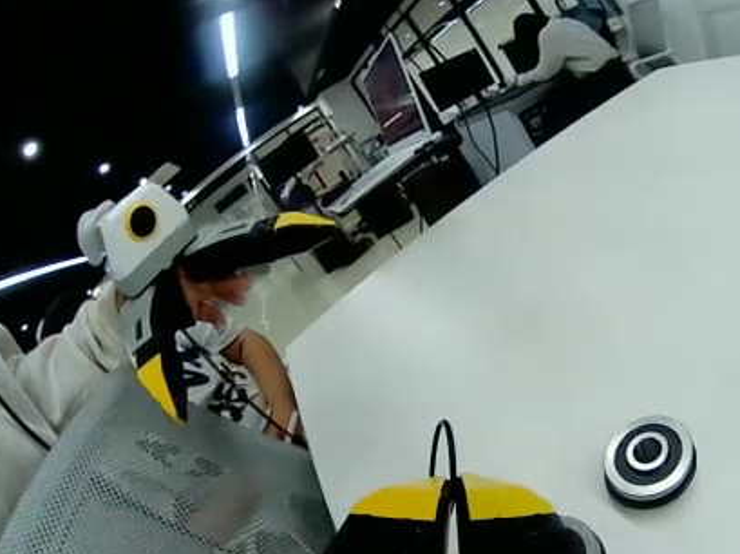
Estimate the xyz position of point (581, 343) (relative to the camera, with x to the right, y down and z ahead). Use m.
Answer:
(0.138, 0.043, 0.221)

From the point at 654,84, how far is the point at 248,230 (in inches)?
36.68

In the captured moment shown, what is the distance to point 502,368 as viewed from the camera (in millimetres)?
254

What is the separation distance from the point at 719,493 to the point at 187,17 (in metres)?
3.544

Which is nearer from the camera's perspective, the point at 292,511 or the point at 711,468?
the point at 711,468

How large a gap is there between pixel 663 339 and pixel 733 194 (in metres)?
0.183

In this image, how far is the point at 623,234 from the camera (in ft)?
0.928

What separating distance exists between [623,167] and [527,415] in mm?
366

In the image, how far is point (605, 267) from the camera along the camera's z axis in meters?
0.266

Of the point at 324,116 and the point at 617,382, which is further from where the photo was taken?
the point at 324,116

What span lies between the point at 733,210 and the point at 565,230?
0.178 m

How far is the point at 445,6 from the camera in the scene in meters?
3.555

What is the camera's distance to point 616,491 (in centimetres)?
11.9

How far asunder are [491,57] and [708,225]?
4.225 metres

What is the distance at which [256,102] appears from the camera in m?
4.534

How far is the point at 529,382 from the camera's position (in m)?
0.225

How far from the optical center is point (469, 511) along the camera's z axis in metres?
0.078

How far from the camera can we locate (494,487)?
0.088 m

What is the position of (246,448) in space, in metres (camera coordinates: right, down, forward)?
(-0.110, 0.142, 0.293)

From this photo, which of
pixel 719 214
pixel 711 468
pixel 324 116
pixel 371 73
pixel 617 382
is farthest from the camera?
pixel 324 116

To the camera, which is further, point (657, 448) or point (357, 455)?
point (357, 455)

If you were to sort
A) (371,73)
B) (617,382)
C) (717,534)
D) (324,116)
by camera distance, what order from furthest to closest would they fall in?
(324,116), (371,73), (617,382), (717,534)

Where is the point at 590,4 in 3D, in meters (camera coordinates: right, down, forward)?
(1.196, -1.662, 1.563)
